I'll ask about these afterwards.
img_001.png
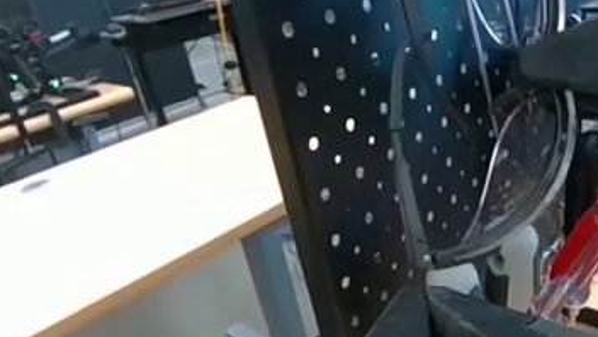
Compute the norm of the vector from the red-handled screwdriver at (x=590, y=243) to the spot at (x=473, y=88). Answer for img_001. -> 119 mm
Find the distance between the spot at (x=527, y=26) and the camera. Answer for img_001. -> 337 mm
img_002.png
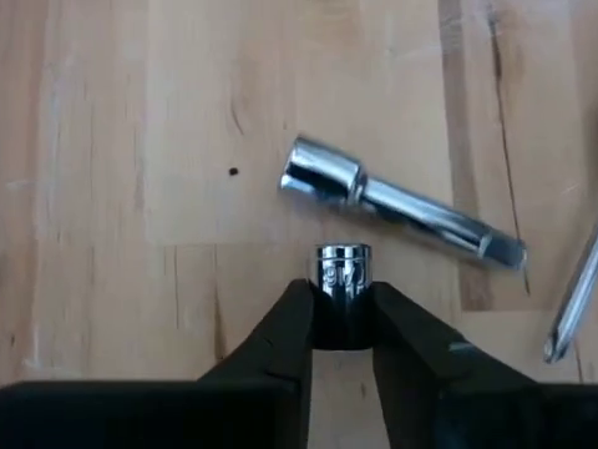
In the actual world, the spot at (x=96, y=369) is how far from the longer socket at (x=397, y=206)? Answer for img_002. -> 90 mm
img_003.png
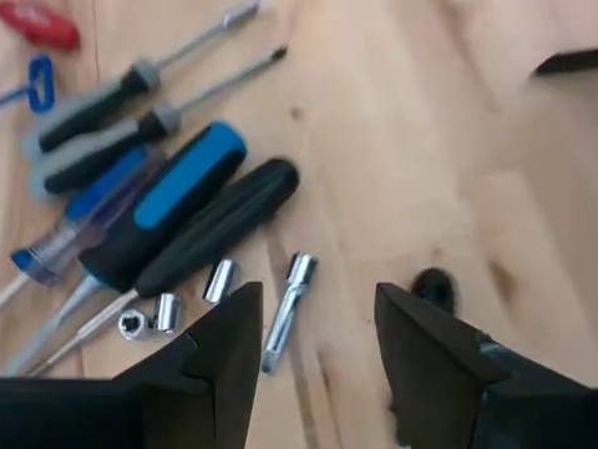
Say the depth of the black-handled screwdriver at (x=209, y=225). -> 230 mm
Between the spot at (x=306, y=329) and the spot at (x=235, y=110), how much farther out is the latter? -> 52 mm
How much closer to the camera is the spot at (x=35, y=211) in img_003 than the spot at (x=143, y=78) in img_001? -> 2434 mm
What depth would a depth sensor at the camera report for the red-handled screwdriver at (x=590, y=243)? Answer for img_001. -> 310 mm
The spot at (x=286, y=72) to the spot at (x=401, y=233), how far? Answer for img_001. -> 115 mm
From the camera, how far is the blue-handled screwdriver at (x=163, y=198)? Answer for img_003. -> 228 mm
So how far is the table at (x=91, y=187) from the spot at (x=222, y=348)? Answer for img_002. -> 58 mm
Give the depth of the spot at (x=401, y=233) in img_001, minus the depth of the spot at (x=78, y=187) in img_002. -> 187 mm
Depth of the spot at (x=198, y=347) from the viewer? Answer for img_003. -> 67 mm
